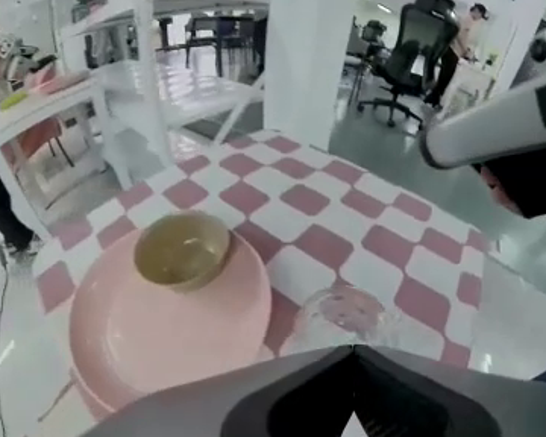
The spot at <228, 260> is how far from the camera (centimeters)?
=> 31.8 centimeters
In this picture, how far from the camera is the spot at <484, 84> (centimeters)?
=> 167.1 centimeters
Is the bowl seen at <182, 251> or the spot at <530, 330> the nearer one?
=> the bowl seen at <182, 251>
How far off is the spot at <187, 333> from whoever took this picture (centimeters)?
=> 25.8 centimeters
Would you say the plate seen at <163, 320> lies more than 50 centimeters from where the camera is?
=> no
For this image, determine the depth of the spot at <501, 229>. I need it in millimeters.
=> 979 millimeters
